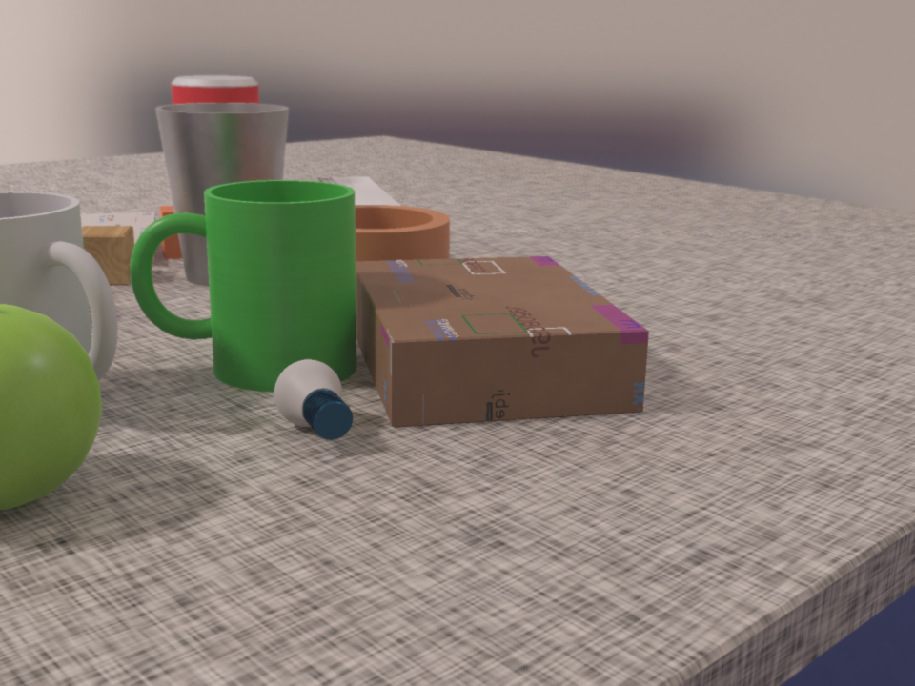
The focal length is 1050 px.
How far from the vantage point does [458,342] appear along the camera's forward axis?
450 millimetres

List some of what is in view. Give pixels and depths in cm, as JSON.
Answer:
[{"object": "box", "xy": [495, 341], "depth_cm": 45.3}, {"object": "bulb", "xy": [314, 398], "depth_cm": 42.8}]

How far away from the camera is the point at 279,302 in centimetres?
48.3

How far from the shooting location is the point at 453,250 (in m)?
0.81

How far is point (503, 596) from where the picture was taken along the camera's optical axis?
324 millimetres

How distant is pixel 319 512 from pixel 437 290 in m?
0.18

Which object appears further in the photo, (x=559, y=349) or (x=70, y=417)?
(x=559, y=349)

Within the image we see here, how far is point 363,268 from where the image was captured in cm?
57.1

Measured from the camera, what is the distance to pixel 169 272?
2.369 feet

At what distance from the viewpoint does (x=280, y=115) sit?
668mm

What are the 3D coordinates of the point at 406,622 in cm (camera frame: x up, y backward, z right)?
(-8.2, -30.9, -1.5)

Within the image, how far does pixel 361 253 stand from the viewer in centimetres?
62.5

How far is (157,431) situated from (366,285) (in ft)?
0.45

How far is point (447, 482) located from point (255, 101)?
0.51 m

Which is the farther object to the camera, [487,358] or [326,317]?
[326,317]

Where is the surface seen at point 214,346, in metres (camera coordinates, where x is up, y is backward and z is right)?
(-0.002, -0.508, -0.117)

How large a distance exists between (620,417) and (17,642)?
0.882 ft

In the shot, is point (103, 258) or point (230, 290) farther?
point (103, 258)
